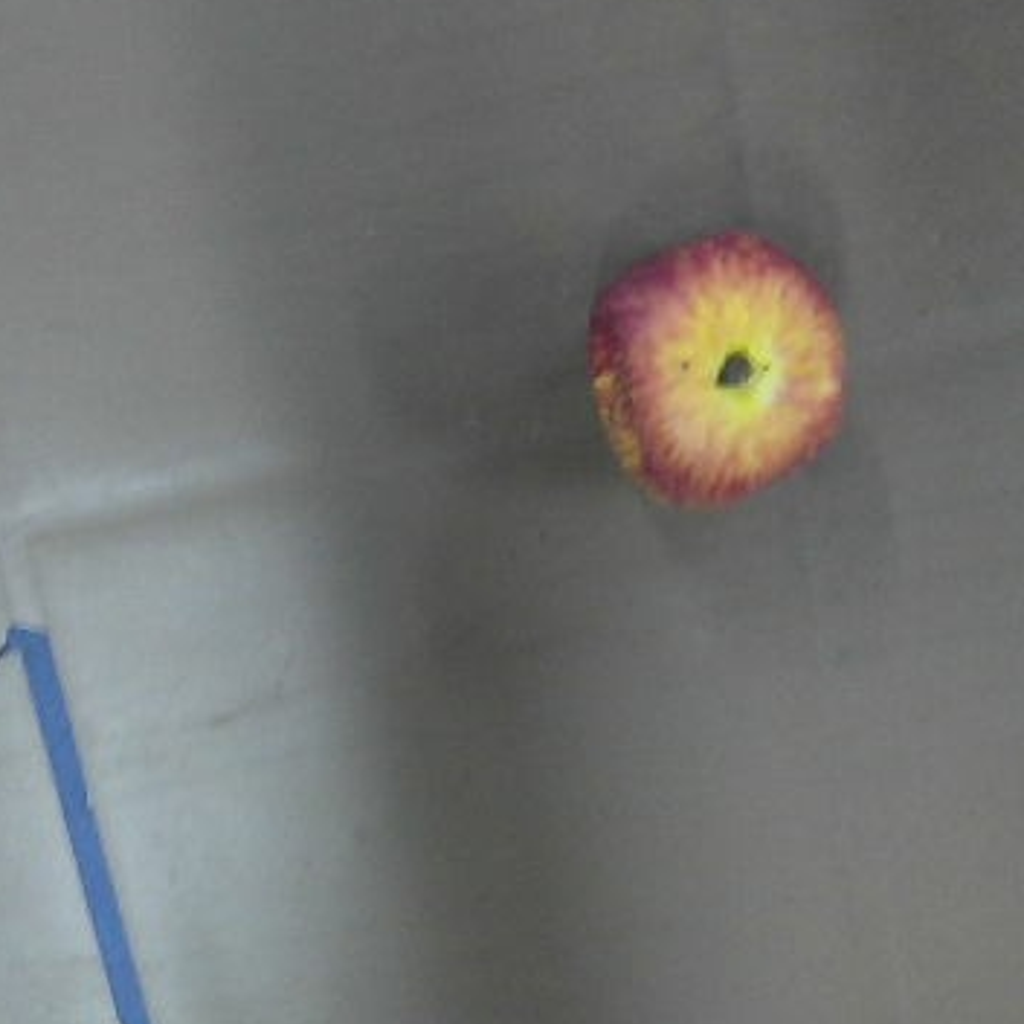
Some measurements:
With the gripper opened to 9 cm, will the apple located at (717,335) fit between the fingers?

yes

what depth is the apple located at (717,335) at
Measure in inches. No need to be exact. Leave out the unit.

13

